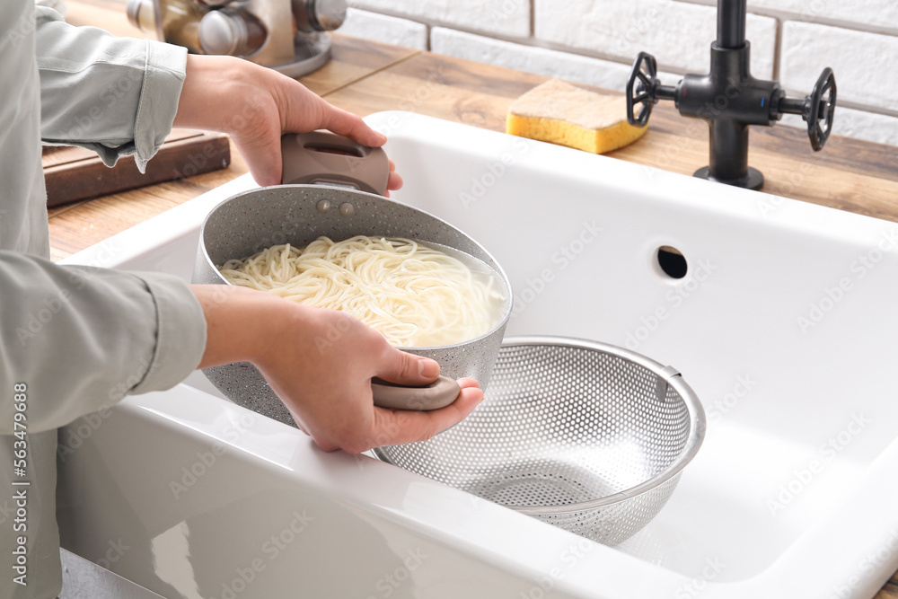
**Would you say the yellow sponge @ (572, 118) or the speckled grey pan @ (336, 223) is farther from the camera?**
the yellow sponge

**Estimate the camera's range to point (463, 287).**
~887mm

**Is point (168, 354) or is the cooked spaghetti @ (381, 286) the farther one from the camera?**
the cooked spaghetti @ (381, 286)

**Report the depth value at the perforated colander @ (568, 436).**
~951mm

**Point (21, 471) and point (347, 97): how much farther off is the second one?**
~432mm

